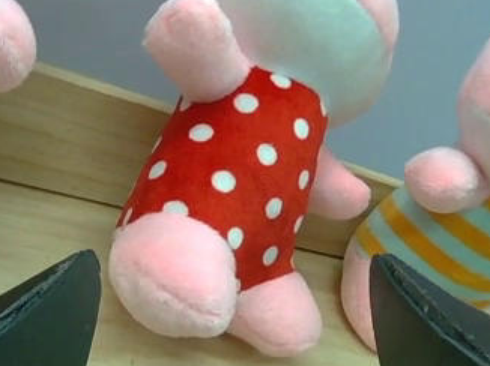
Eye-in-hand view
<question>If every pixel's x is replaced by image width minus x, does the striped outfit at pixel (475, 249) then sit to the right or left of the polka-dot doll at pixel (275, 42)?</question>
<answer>left</answer>
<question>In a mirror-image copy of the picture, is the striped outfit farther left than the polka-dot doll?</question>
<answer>yes</answer>
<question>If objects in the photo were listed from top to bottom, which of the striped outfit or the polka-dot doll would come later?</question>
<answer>the striped outfit</answer>
